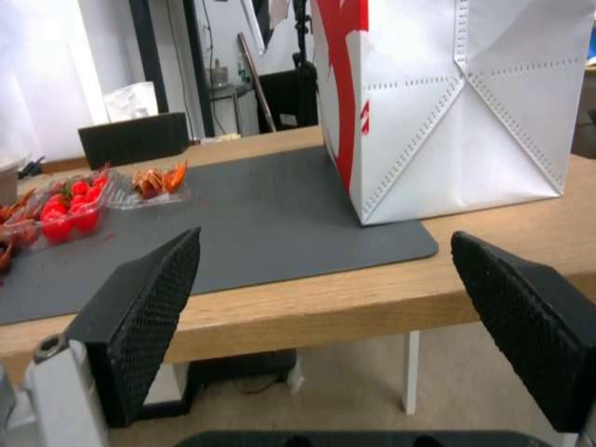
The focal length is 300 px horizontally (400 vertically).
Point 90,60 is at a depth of 768 millimeters.
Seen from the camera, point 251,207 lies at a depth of 390 millimeters.
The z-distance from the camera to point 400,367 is 1189 millimeters.
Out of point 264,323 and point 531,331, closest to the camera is point 531,331.
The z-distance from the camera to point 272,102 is 2723 millimeters.
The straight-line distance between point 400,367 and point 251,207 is 1023 millimeters.
